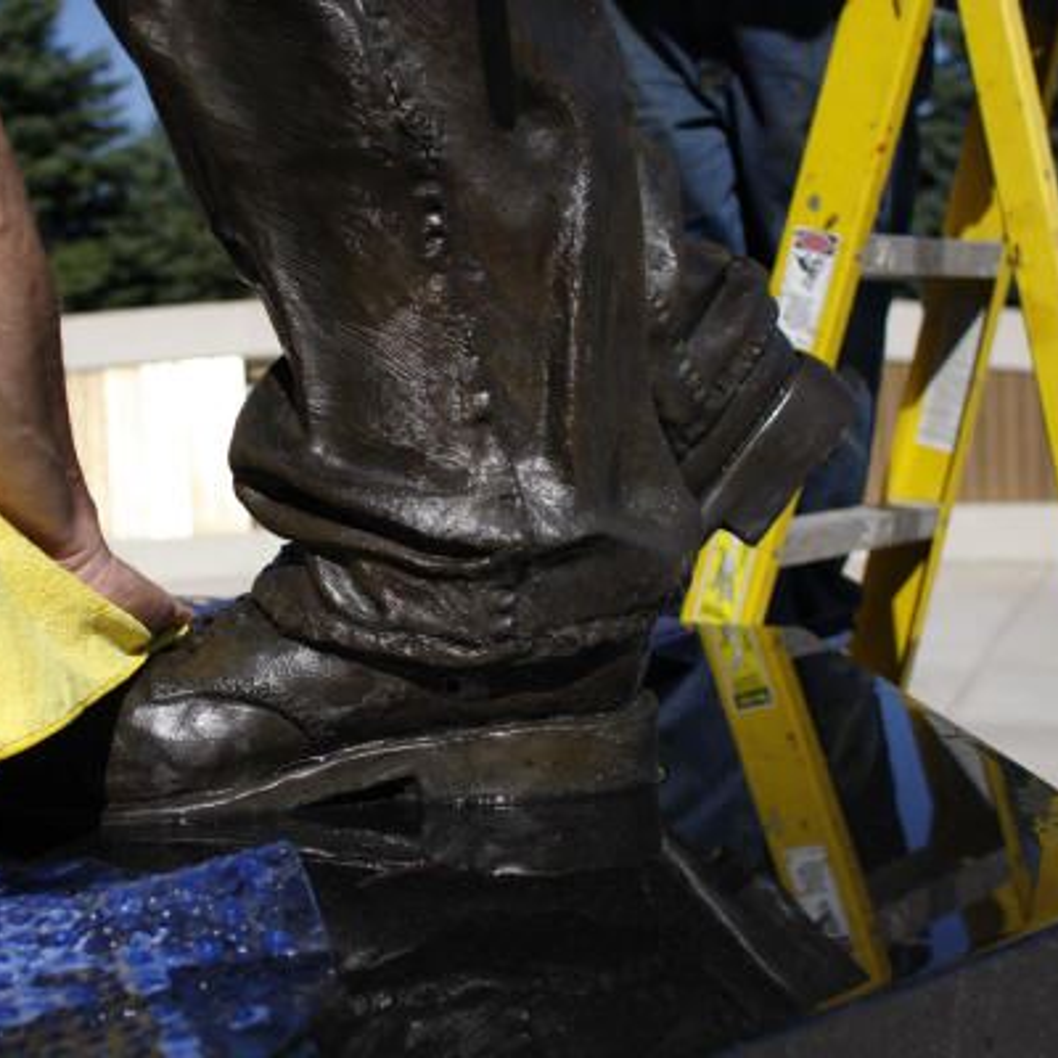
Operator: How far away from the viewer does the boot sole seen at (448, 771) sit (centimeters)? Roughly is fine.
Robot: It's about 128 cm away.
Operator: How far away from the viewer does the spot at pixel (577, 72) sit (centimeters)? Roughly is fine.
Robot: It's about 123 cm away.
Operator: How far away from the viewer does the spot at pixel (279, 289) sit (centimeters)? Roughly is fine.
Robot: It's about 125 cm away.
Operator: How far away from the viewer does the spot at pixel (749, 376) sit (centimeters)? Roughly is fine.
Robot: It's about 136 cm away.
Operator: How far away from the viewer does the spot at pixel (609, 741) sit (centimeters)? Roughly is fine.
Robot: It's about 129 cm away.
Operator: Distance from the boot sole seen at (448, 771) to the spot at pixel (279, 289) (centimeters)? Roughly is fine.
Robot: I'd say 31 cm.
